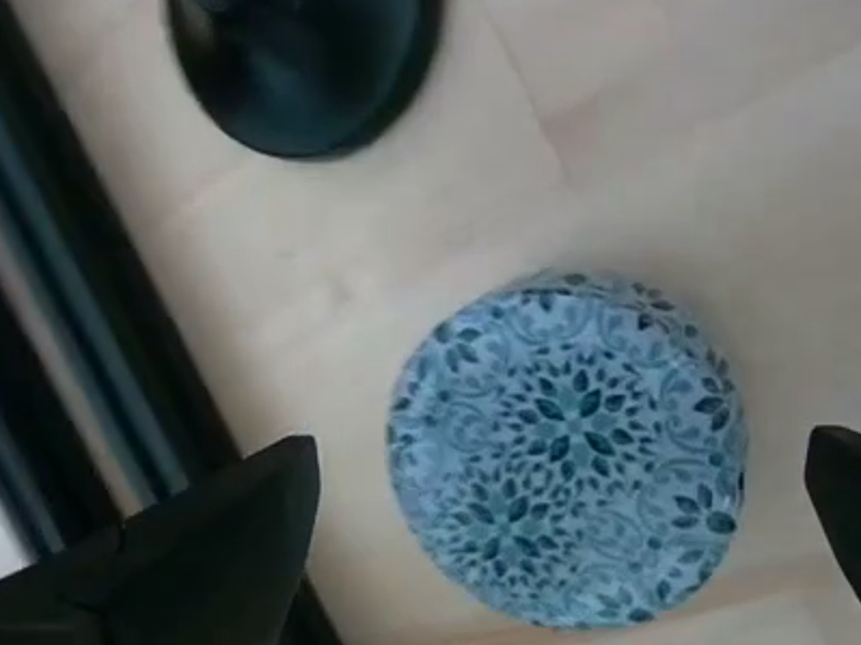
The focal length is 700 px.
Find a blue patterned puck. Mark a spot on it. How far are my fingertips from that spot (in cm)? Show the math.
Where the fingertips would meet: at (559, 455), depth ≈ 11.0 cm
Blue patterned puck: at (570, 445), depth ≈ 12.3 cm
Forward = object depth - fingertip depth = 12.3 - 11.0 = 1.3 cm
Right of the fingertips ≈ 0.3 cm
Down from the fingertips ≈ 0.1 cm
Total distance = √(forward² + right² + down²) = √(1.3² + 0.3² + 0.1²) = 1.3 cm
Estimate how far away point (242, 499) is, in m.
0.082
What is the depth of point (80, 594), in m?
0.060
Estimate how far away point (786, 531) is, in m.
0.148
